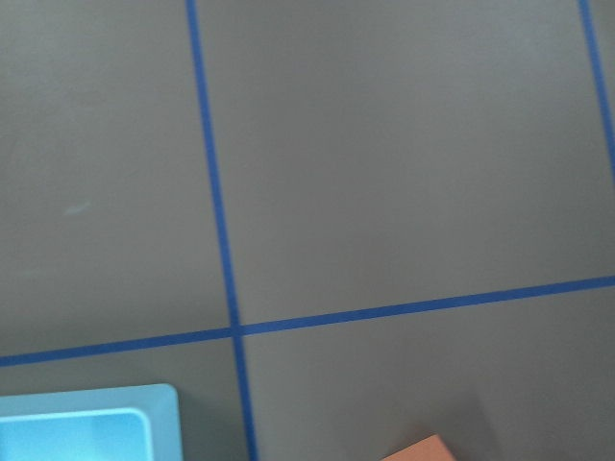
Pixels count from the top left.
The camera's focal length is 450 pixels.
Compute the depth of pixel (381, 361) in camera coordinates. Report lengths in millimetres.
=> About 445 mm
I'd like the distance from the camera to pixel (86, 110). Report lengths in millimetres.
=> About 454 mm
How far does the camera sit from pixel (246, 141)? Report lengths in millimetres.
=> About 453 mm
What's the range from the camera to pixel (600, 117)? Report lengths in millimetres.
=> About 455 mm
Let me know the depth of pixel (189, 276). Report lengths in millimetres.
=> About 448 mm
distance camera pixel (525, 99)
Report lengths in millimetres.
=> About 456 mm
Give me the direct distance from pixel (381, 361) to pixel (525, 99). Report lengths in millimetres.
=> About 305 mm
At what distance from the camera does pixel (278, 360) appear? Report lengths in millimetres.
=> About 445 mm
